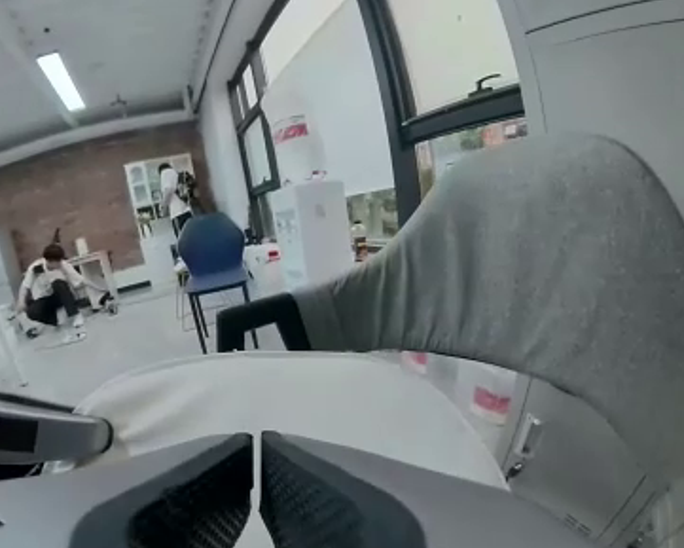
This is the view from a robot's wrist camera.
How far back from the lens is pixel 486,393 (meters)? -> 0.74 metres
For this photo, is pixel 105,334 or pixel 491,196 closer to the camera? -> pixel 491,196
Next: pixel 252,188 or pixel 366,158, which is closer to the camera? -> pixel 366,158
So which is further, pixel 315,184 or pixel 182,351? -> pixel 182,351
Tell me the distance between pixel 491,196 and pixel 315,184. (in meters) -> 1.10 metres
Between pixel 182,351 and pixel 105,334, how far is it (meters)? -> 1.14 metres
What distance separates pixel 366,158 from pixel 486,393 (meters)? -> 1.59 metres
